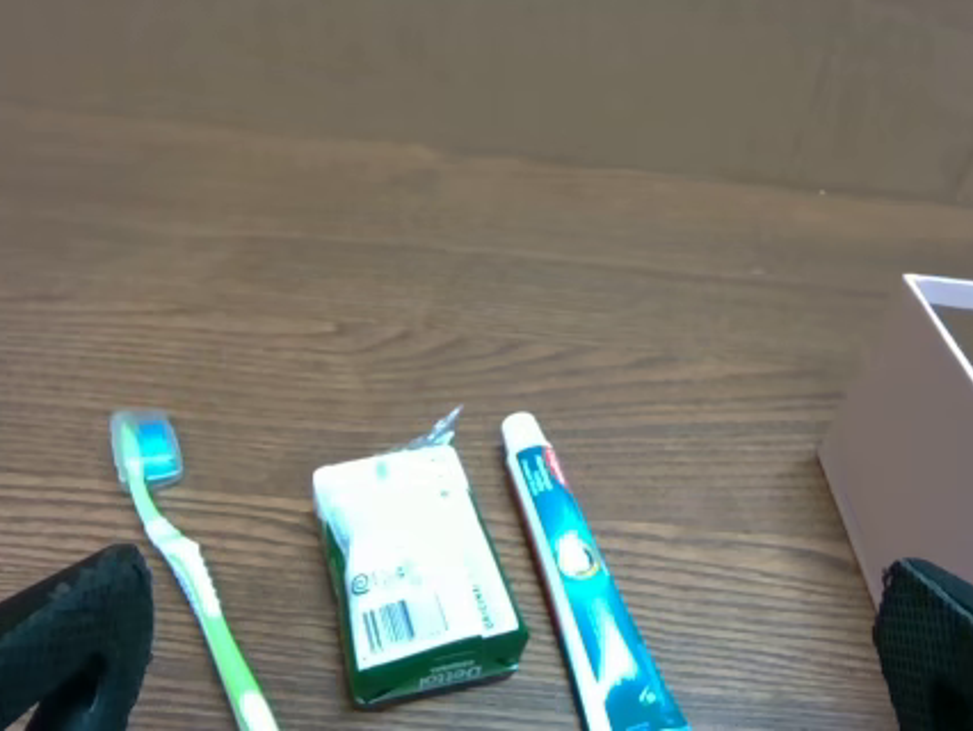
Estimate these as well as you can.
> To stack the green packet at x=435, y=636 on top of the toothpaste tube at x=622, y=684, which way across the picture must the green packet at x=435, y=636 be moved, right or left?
right
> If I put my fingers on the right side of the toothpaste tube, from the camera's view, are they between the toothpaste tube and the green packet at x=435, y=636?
no
